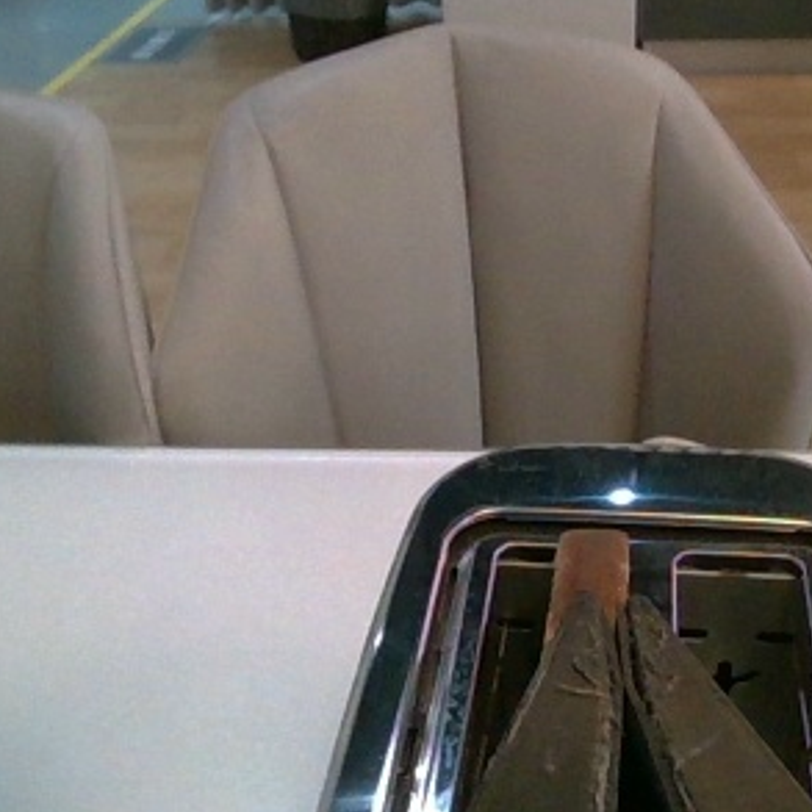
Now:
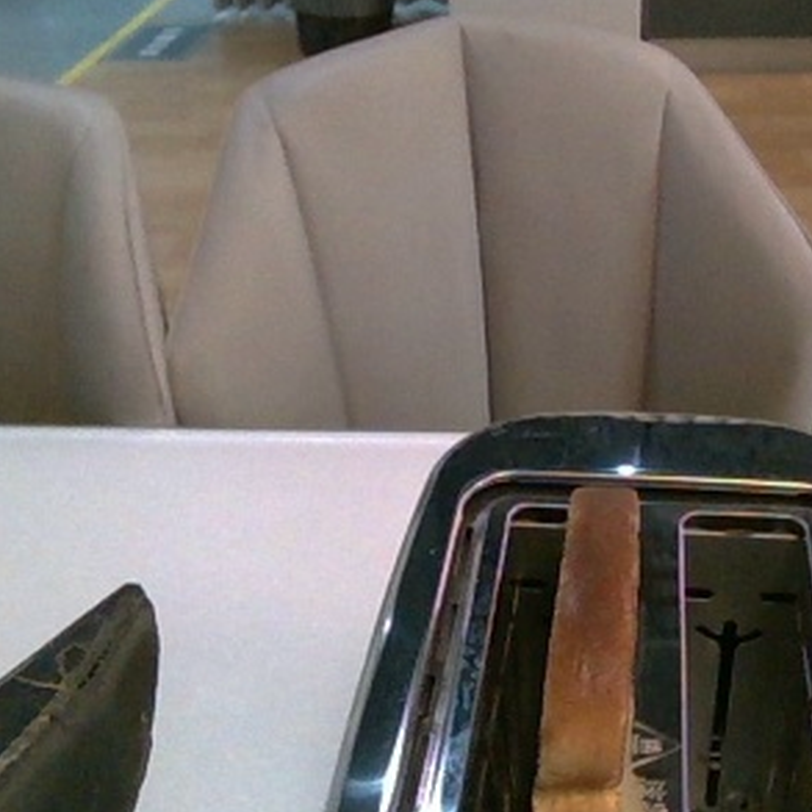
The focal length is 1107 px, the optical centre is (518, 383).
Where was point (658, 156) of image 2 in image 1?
[651, 166]
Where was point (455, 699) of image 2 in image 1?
[439, 754]
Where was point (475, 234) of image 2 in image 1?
[466, 245]
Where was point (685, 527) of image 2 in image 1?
[679, 567]
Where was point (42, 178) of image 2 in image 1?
[26, 191]
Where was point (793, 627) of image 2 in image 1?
[790, 669]
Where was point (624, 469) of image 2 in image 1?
[616, 503]
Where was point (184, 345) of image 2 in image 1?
[170, 360]
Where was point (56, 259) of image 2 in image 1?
[41, 272]
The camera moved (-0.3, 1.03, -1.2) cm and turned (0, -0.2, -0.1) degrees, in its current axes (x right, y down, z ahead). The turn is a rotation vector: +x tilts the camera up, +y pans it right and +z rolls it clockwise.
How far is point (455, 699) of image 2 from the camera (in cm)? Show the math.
In image 1: (439, 754)
Lens distortion: small
Corrected for the turn = (439, 754) rotated by (0, 0.2, 0.1) degrees = (442, 754)
Shift in y = 754 − 699 = 55 px
Pixels from centre = 754 − 383 = 371 px
Depth = (focal length × move down − pixels from centre × move ahead) ÷ shift = (1107 × 1.03 − 371 × (-1.2)) ÷ 55 = (1140.21 − (-445.2)) ÷ 55 = 1585.41 ÷ 55 = 28.8 cm
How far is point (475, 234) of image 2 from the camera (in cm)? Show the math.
In image 1: (466, 245)
Lens distortion: small
Corrected for the turn = (466, 245) rotated by (0, 0.2, 0.1) degrees = (470, 245)
Shift in y = 245 − 234 = 11 px
Pixels from centre = 245 − 383 = -138 px
Depth = (focal length × move down − pixels from centre × move ahead) ÷ shift = (1107 × 1.03 − (-138) × (-1.2)) ÷ 11 = (1140.21 − 165.6) ÷ 11 = 974.61 ÷ 11 = 88.6 cm
